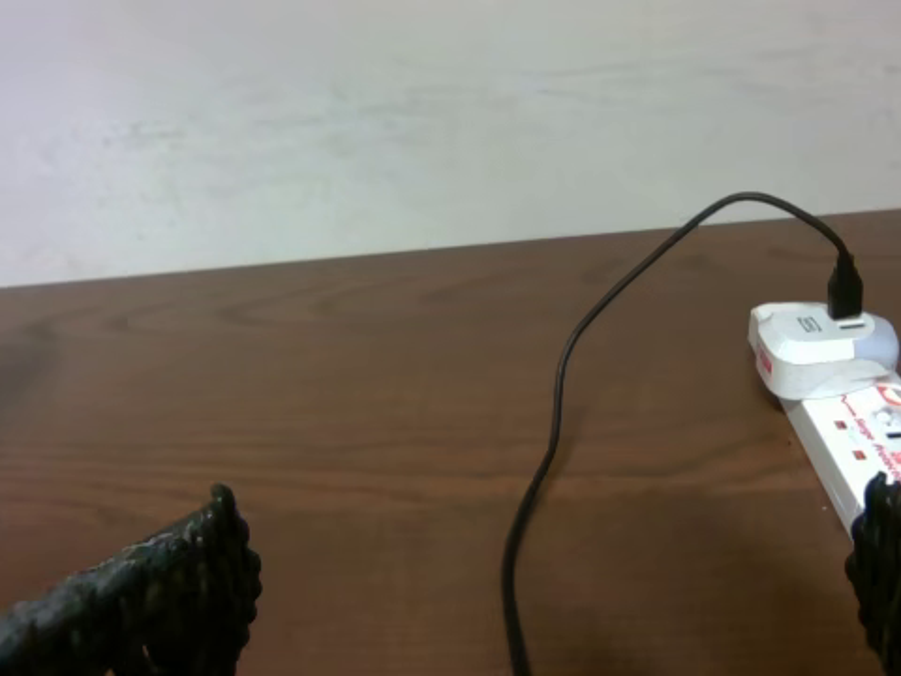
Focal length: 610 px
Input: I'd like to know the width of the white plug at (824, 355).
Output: approx. 0.051 m
